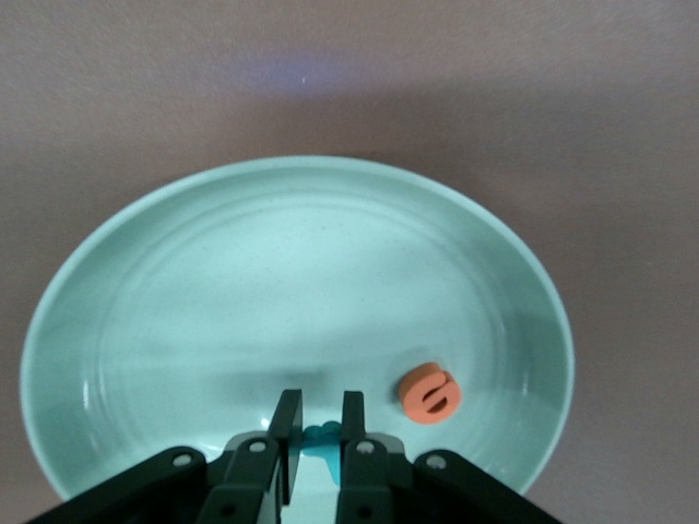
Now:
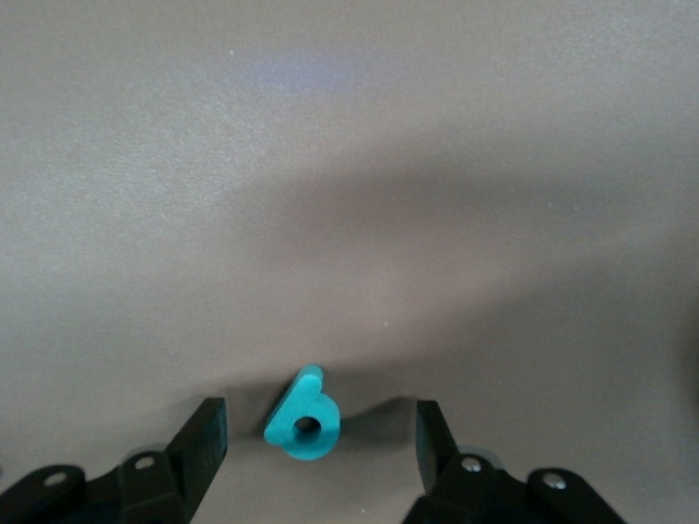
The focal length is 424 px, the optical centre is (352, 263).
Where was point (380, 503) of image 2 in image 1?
out of view
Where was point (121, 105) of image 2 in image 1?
out of view
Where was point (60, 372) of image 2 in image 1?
out of view
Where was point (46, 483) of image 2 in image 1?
on the gripper
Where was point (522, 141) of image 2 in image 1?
out of view
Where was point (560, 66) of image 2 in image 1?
out of view
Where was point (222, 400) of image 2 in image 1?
moved
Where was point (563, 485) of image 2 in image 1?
on the gripper
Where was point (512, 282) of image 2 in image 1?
out of view
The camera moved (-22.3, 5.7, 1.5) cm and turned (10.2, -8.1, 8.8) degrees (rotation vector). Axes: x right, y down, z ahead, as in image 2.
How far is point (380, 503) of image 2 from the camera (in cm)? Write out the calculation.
Match in image 1: out of view, so can't triangulate
Depth by eye ≈ 16.8 cm
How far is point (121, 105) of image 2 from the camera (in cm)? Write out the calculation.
Match in image 1: out of view, so can't triangulate
Depth by eye ≈ 13.9 cm
